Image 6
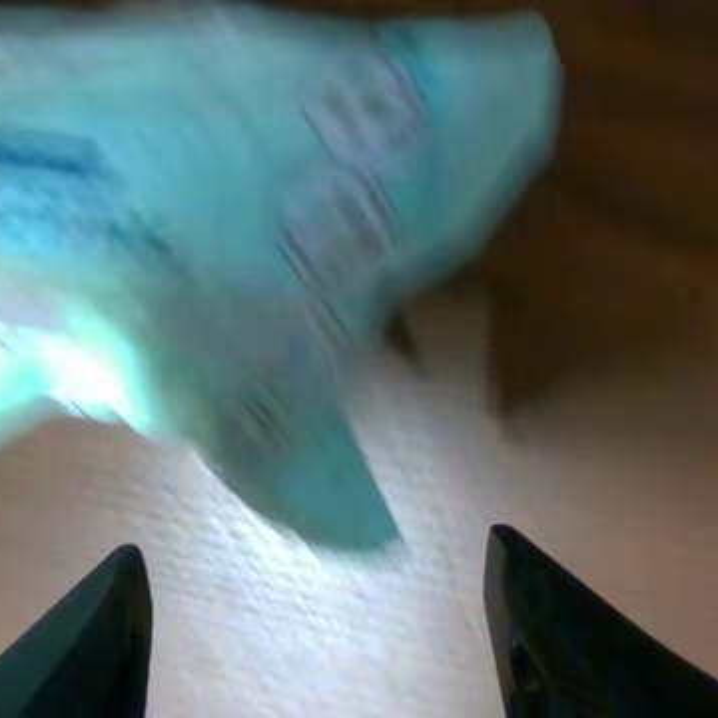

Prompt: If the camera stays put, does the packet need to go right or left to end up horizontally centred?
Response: right

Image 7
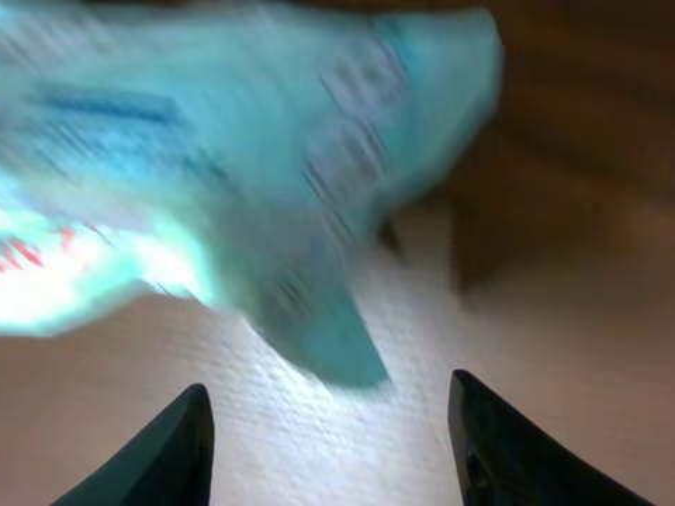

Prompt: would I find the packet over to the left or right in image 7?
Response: left

